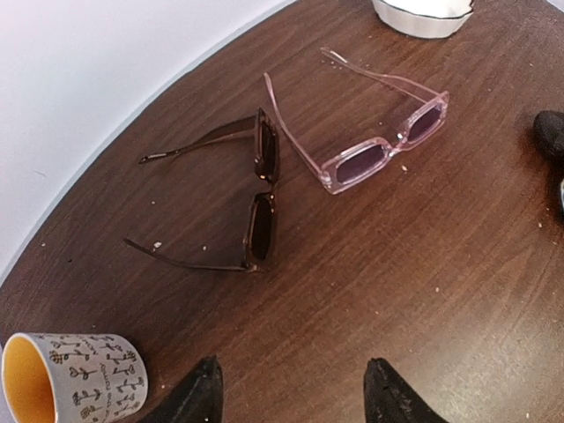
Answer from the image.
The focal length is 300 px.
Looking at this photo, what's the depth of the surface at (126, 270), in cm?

Roughly 28 centimeters.

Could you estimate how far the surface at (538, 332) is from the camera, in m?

Roughly 0.19 meters.

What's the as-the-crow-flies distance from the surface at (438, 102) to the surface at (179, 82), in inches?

Roughly 12 inches.

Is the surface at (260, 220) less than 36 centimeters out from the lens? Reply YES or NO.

YES.

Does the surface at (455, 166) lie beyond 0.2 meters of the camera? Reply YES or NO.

YES.

